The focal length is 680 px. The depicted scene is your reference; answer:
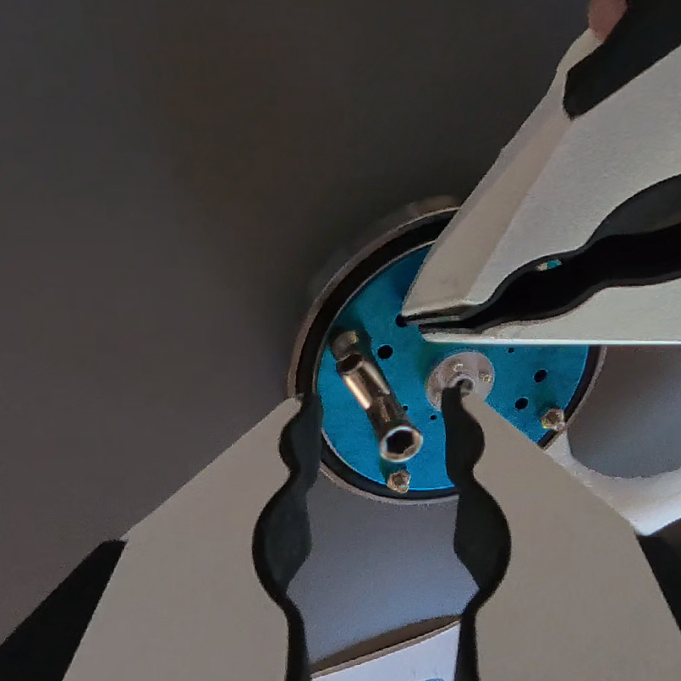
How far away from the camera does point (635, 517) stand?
24.8cm

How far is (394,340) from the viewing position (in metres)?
0.181

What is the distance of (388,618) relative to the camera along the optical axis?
0.277 meters

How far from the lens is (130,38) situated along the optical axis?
161 mm

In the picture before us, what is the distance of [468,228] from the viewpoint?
0.146 m

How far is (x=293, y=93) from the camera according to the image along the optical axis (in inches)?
6.82

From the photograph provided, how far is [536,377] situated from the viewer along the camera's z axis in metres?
0.199

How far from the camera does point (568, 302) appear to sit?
0.146 m

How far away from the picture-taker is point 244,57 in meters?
0.168
